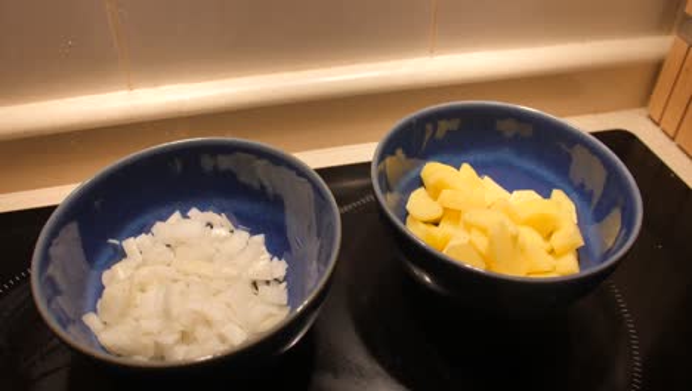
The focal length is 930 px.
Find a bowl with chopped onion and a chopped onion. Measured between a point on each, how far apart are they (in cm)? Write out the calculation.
Bowl with chopped onion: pixel (188, 256), depth ~ 50.4 cm
Chopped onion: pixel (190, 291), depth ~ 48.2 cm
Offset across the image ~ 1.7 cm
Depth offset = 50.4 - 48.2 = 2.2 cm
Distance = sqrt(offset across the image**2 + depth offset**2) = sqrt(1.7**2 + 2.2**2) = 2.8 cm
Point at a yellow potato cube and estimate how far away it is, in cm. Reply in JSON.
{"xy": [504, 251], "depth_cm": 46.4}
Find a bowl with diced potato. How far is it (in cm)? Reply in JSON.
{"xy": [504, 203], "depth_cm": 50.9}
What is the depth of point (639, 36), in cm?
63.5
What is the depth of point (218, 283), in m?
0.490
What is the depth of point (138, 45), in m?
0.545
